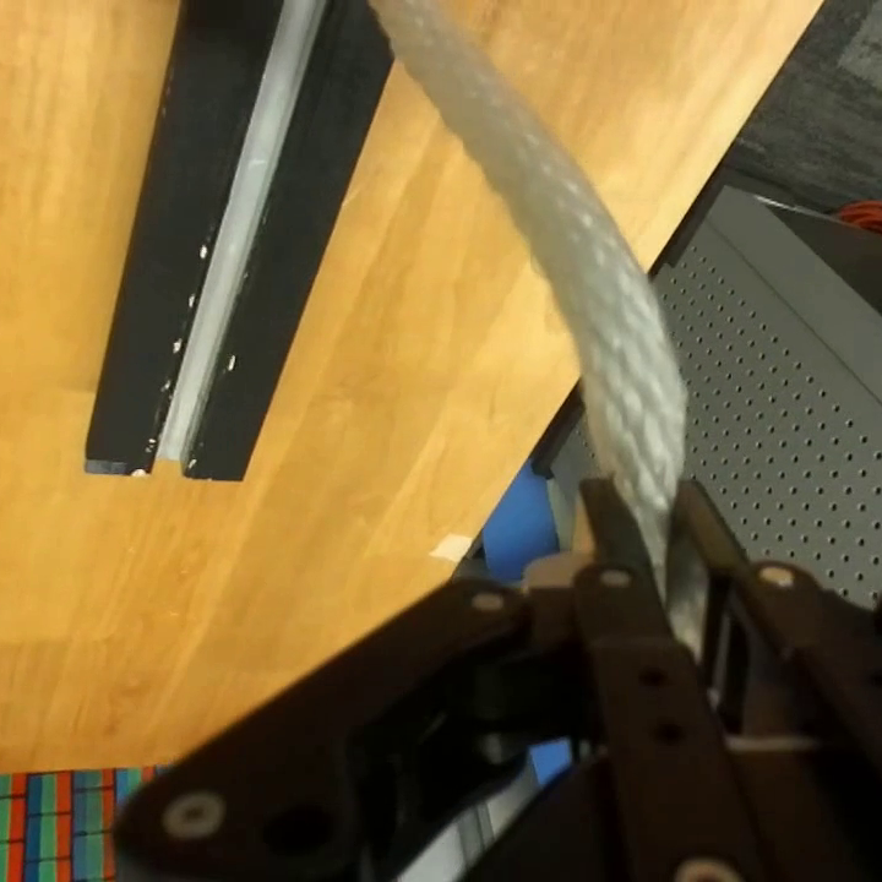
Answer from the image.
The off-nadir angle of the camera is 46 degrees.
